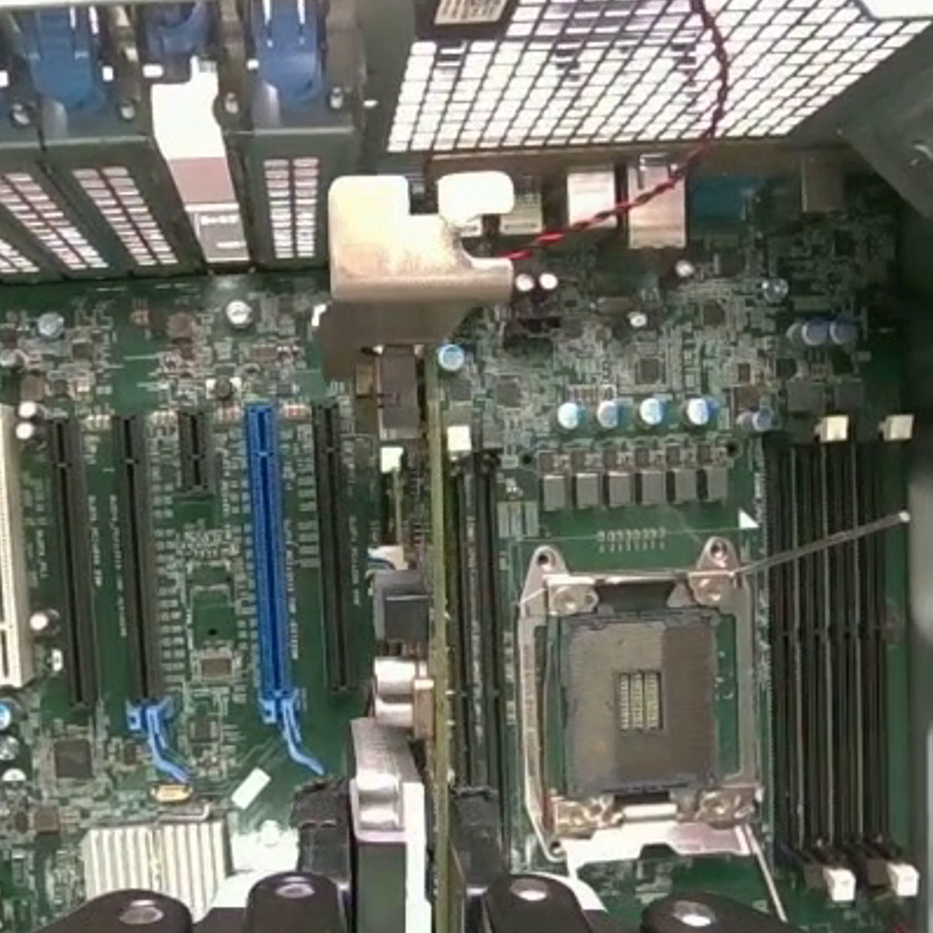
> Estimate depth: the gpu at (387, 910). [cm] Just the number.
12.7
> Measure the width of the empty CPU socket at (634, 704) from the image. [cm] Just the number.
5.1
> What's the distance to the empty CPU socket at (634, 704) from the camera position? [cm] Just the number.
29.6
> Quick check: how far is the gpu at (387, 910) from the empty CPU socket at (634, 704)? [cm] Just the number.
19.1
